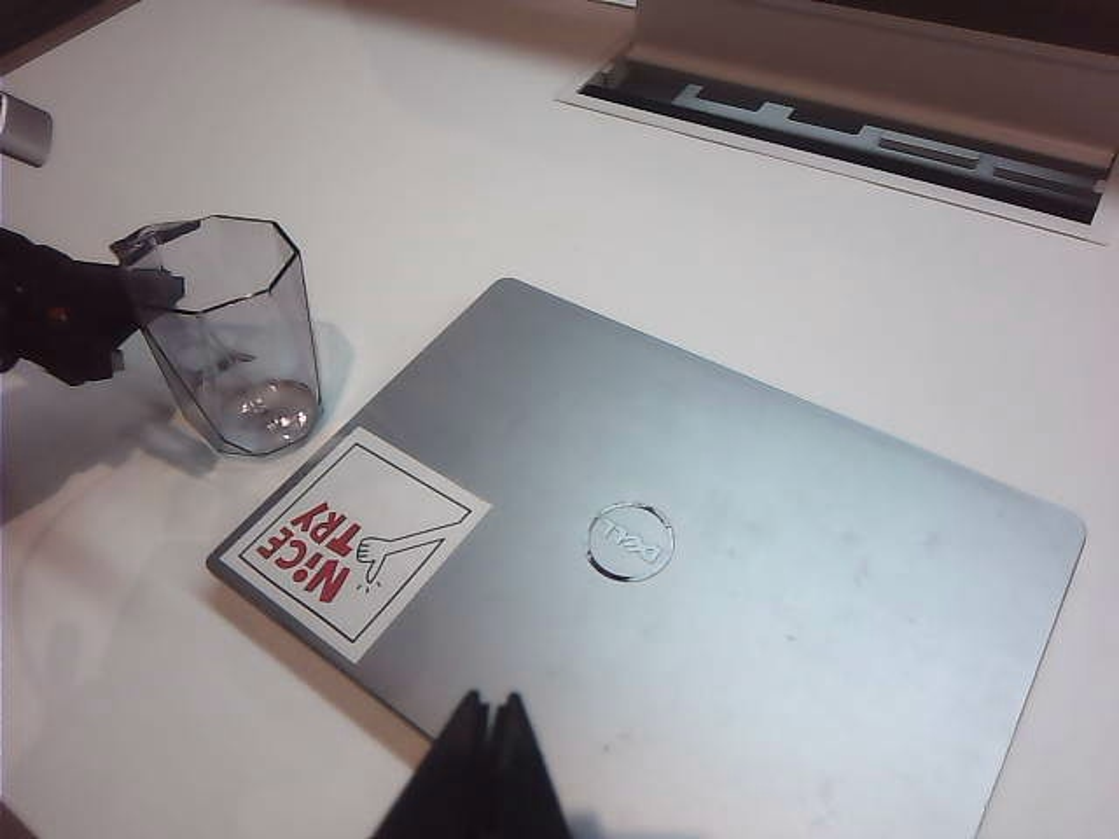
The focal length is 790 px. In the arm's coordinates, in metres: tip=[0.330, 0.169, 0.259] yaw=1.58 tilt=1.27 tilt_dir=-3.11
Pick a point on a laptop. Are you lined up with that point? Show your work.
Laptop: at (766, 619)
Spot straight below the gripper: below the picture
Gap right in the picture ~ 0.074 m
Gap up in the picture ~ 0.120 m
Picture right, in the arm's axes = (cos(yaw), sin(yaw)) = (cos(1.58), sin(1.58)) = (-0.009, 1.000)
Picture up, in the arm's axes = (-sin(yaw), cos(yaw)) = (-1.000, -0.009)
Move = gap right * picture right + gap up * picture up = 0.074 * (-0.009, 1.000) + 0.120 * (-1.000, -0.009) = (-0.121, 0.073) m
New position = tip + move = (0.330, 0.169) + (-0.121, 0.073) = (0.209, 0.242) m
Distance to move = sqrt((-0.121)**2 + 0.073**2) = 0.141 m
Lined up (within 0.02 m)? 0.141 >= 0.02, so no
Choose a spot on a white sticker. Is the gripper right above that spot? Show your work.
White sticker: at (371, 523)
Spot straight below the gripper: below the picture
Gap right in the picture ~ -0.101 m
Gap up in the picture ~ 0.172 m
Picture right, in the arm's axes = (cos(yaw), sin(yaw)) = (cos(1.58), sin(1.58)) = (-0.009, 1.000)
Picture up, in the arm's axes = (-sin(yaw), cos(yaw)) = (-1.000, -0.009)
Move = gap right * picture right + gap up * picture up = -0.101 * (-0.009, 1.000) + 0.172 * (-1.000, -0.009) = (-0.171, -0.103) m
New position = tip + move = (0.330, 0.169) + (-0.171, -0.103) = (0.159, 0.066) m
Distance to move = sqrt((-0.171)**2 + (-0.103)**2) = 0.200 m
Lined up (within 0.02 m)? 0.200 >= 0.02, so no
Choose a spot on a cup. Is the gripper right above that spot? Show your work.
Cup: at (231, 345)
Spot straight below the gripper: below the picture
Gap right in the picture ~ -0.161 m
Gap up in the picture ~ 0.228 m
Picture right, in the arm's axes = (cos(yaw), sin(yaw)) = (cos(1.58), sin(1.58)) = (-0.009, 1.000)
Picture up, in the arm's axes = (-sin(yaw), cos(yaw)) = (-1.000, -0.009)
Move = gap right * picture right + gap up * picture up = -0.161 * (-0.009, 1.000) + 0.228 * (-1.000, -0.009) = (-0.227, -0.163) m
New position = tip + move = (0.330, 0.169) + (-0.227, -0.163) = (0.103, 0.006) m
Distance to move = sqrt((-0.227)**2 + (-0.163)**2) = 0.279 m
Lined up (within 0.02 m)? 0.279 >= 0.02, so no
